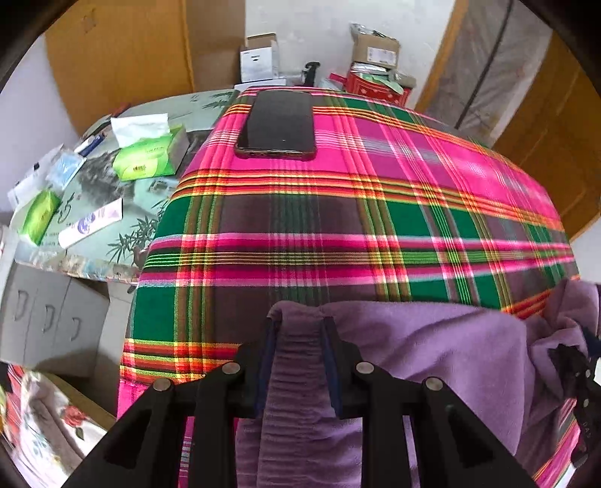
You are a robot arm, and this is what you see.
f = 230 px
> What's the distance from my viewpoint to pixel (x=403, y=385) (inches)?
It's 2.6 inches away.
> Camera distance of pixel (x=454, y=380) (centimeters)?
It's 11.1 centimeters away.
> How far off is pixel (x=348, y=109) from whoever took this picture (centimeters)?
Its depth is about 25.9 centimeters.
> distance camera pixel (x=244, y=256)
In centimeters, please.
Around 15.5 centimeters.
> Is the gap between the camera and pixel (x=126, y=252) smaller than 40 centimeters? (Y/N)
Y
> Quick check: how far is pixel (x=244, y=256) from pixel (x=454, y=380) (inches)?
6.6 inches
